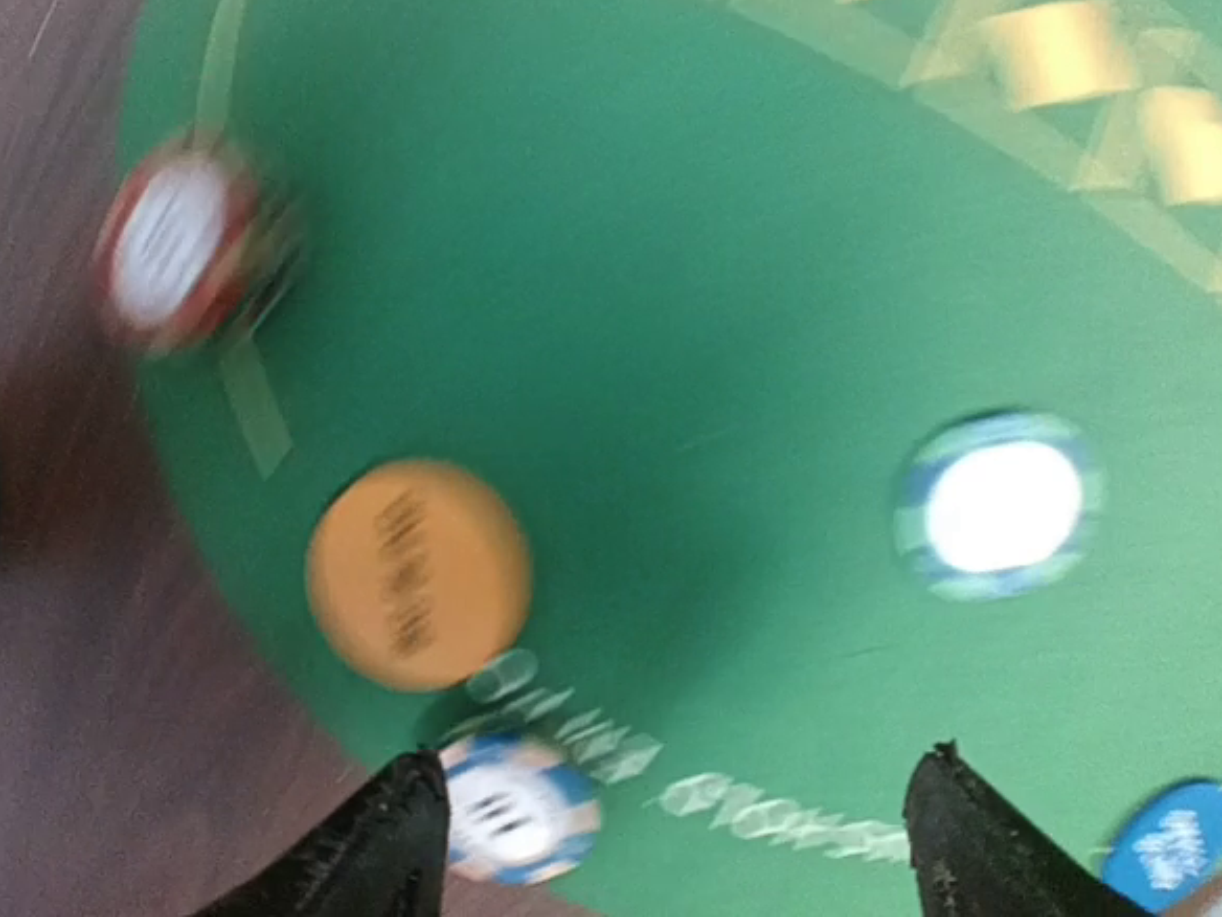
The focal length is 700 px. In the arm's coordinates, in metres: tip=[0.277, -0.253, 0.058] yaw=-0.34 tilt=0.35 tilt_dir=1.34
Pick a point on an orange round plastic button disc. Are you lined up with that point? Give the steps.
Orange round plastic button disc: pixel (415, 560)
Where the gripper would land: (690, 659)
Error right in the picture: about -0.059 m
Error up in the picture: about 0.022 m
Picture right, in the arm's axes = (cos(yaw), sin(yaw)) = (cos(-0.34), sin(-0.34)) = (0.943, -0.333)
Picture up, in the arm's axes = (-sin(yaw), cos(yaw)) = (0.333, 0.943)
Move = error right * picture right + error up * picture up = -0.059 * (0.943, -0.333) + 0.022 * (0.333, 0.943) = (-0.048, 0.040) m
Target = tip + move = (0.277, -0.253) + (-0.048, 0.040) = (0.229, -0.213) m
Length of the move = sqrt((-0.048)^2 + 0.040^2) = 0.062 m
Lined up (within 0.02 m)? 0.062 >= 0.02, so no
